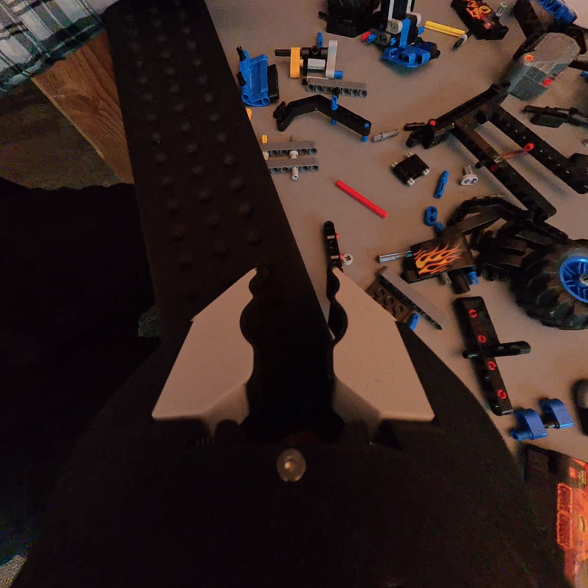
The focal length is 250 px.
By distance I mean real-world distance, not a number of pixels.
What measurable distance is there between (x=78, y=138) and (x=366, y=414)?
1683 mm

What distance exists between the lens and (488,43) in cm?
24.2

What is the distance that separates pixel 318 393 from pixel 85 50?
0.831 m

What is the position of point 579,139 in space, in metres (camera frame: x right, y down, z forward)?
(0.239, -0.129, 0.206)

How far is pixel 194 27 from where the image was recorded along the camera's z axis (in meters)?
0.221

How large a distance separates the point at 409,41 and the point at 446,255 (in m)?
0.222

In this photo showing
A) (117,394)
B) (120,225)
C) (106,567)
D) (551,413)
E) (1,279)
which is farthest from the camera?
(120,225)

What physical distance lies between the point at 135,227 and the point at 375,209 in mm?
277

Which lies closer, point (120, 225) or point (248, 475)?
point (248, 475)

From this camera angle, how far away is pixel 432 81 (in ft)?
0.751

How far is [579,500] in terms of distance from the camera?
0.122m

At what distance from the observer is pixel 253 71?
232 mm

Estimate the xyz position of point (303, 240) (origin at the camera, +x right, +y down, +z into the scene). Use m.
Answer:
(0.007, -0.040, 0.185)

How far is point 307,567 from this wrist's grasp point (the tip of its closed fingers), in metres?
0.128

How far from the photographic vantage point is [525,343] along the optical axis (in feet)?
0.453

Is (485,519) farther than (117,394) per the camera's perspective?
No

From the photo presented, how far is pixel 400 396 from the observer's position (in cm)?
6.7

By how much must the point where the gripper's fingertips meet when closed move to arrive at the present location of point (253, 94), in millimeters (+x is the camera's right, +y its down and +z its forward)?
(-37, -164, 69)

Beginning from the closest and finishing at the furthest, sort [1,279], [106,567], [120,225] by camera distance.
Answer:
[106,567], [1,279], [120,225]

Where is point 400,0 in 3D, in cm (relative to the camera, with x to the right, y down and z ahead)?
(9.3, -25.8, 21.7)

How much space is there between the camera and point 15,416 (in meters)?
0.186

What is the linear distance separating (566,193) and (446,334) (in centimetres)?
15.5

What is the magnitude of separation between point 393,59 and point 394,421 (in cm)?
30.6

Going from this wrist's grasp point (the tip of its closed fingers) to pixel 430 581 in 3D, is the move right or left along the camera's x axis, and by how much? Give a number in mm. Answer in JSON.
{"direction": "right", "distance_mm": 20}

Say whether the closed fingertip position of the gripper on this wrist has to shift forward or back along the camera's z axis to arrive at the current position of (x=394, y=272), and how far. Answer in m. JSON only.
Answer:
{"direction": "forward", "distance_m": 0.024}

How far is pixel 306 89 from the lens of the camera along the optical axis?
22.7cm

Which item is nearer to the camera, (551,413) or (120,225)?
(551,413)
